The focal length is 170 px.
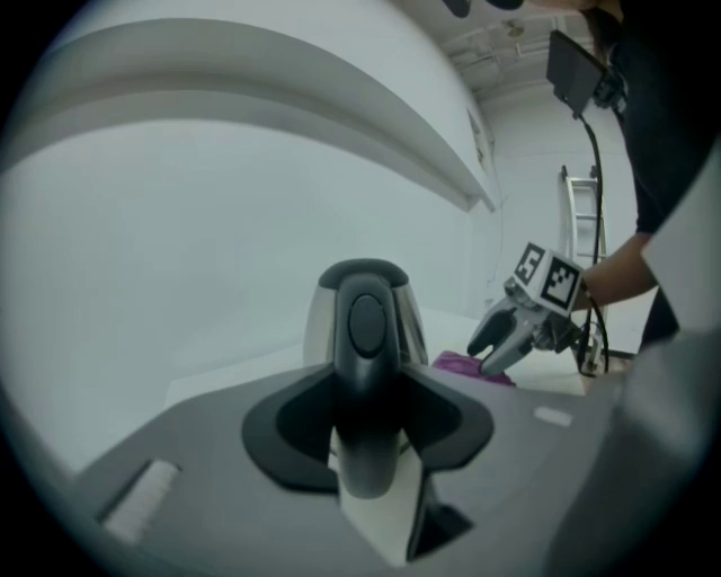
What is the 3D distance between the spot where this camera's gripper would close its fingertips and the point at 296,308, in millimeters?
330

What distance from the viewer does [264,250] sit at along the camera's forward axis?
32.8 centimetres

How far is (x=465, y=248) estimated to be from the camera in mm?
1127

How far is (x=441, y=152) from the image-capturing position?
1.894 ft

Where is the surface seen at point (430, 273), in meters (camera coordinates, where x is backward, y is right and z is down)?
(-0.797, 0.343, -0.044)

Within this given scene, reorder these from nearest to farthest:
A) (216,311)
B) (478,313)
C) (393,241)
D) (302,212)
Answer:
(216,311)
(302,212)
(393,241)
(478,313)

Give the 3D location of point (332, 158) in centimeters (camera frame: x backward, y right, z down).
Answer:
(-39.2, -7.6, -33.4)

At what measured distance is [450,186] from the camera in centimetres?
86.4

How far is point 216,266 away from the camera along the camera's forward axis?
27.0 centimetres

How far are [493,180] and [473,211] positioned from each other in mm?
581

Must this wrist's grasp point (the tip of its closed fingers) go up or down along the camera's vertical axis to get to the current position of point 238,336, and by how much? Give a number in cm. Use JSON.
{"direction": "down", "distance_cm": 6.5}

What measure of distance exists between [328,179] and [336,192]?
38 mm

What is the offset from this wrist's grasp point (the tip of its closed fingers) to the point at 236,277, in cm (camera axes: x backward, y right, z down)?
(-18.8, -26.2, -6.2)

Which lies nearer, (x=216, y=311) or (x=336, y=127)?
(x=216, y=311)

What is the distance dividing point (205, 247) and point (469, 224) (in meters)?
1.487

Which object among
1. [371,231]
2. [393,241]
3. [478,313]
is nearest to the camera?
[371,231]

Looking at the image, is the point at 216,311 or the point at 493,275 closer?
the point at 216,311

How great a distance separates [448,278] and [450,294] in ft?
0.379

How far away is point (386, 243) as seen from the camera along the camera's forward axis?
565 mm

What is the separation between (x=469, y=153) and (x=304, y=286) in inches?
41.70

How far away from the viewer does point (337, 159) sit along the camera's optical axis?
15.75 inches

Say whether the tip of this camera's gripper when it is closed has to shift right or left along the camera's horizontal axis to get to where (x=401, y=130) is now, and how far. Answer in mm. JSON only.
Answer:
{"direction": "right", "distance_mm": 133}

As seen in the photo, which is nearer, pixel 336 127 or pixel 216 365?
pixel 216 365

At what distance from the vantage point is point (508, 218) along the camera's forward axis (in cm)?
123.2

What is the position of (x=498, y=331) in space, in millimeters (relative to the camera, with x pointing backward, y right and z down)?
(-239, 238, 86)

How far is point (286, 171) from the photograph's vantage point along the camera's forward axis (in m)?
0.327

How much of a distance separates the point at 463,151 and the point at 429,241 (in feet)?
1.654
